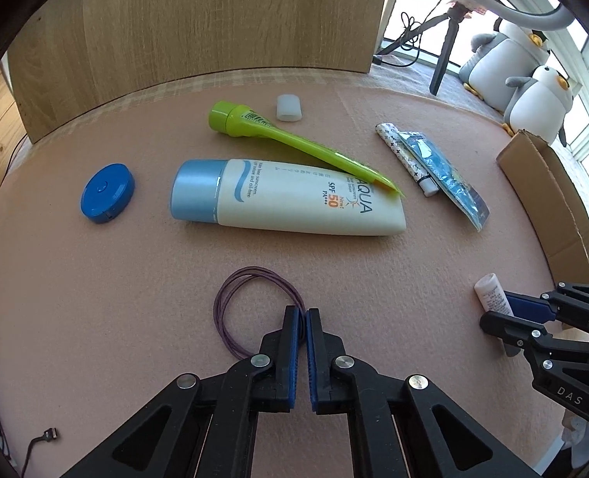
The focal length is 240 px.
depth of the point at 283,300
The depth is 0.137 metres.
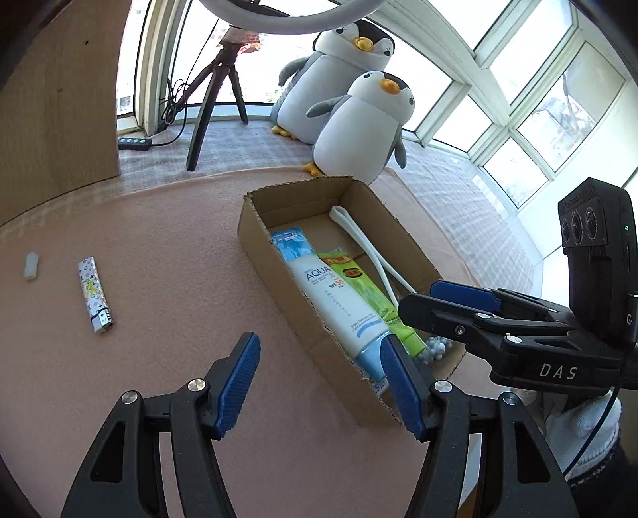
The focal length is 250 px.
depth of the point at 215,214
The depth is 0.290 metres.
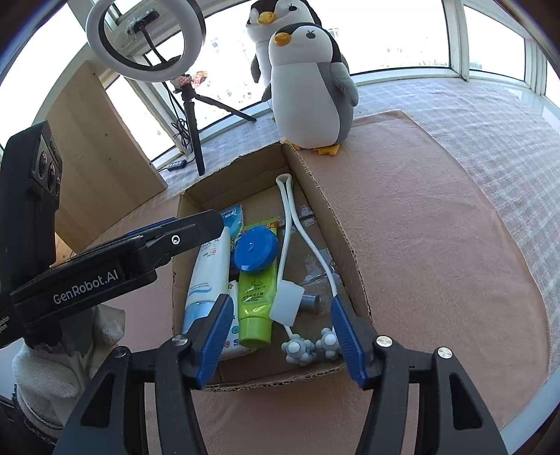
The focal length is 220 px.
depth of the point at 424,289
The depth is 0.178 metres.
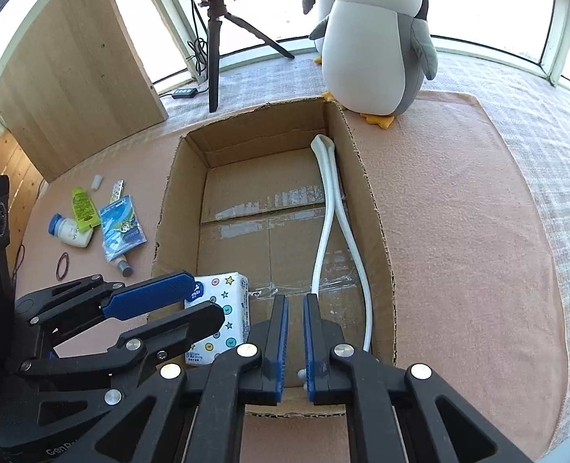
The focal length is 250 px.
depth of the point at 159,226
The depth is 0.199 metres.
